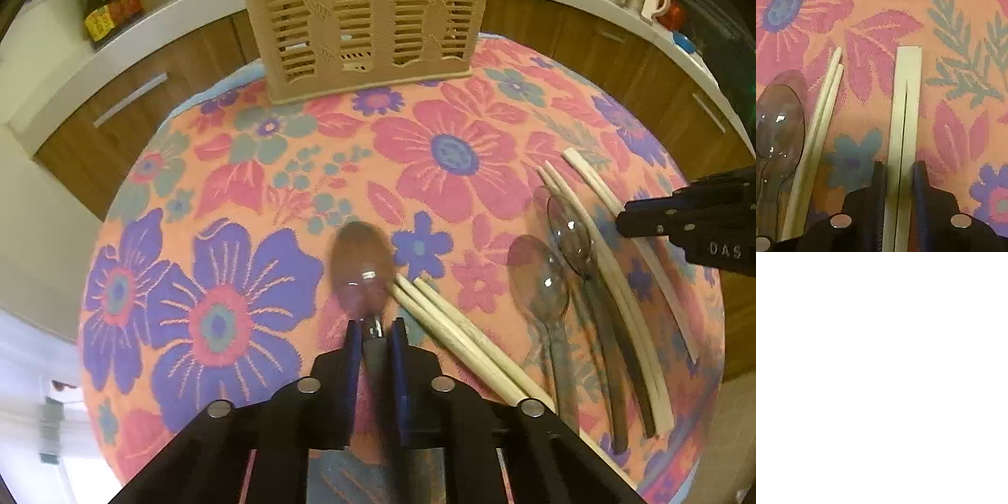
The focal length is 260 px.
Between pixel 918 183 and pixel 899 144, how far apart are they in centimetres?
3.4

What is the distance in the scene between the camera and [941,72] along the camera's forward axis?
13.9 centimetres

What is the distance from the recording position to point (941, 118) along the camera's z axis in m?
0.13

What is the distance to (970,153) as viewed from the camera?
129 millimetres

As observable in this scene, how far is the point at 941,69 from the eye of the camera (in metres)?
0.14

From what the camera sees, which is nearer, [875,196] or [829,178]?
[875,196]

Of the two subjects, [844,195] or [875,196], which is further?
[844,195]

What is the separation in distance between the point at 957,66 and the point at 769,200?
0.424 ft

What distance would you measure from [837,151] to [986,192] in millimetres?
81

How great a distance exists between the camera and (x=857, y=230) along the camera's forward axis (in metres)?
0.08

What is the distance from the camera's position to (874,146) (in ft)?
0.45

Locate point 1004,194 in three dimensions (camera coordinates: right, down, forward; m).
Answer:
(0.063, 0.037, 0.122)

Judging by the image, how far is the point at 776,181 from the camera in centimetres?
13.5

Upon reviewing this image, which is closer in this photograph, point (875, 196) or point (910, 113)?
point (875, 196)

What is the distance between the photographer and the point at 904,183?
0.13 meters

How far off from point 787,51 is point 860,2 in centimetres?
5.6

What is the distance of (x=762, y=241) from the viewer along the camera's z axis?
0.222 ft

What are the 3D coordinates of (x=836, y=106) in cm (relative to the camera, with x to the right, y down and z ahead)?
(-2.5, -1.1, 14.3)

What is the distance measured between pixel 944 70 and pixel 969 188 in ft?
0.21

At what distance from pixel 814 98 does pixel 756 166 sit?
52 mm

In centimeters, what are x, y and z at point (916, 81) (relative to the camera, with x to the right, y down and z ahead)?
(1.8, -2.4, 13.8)
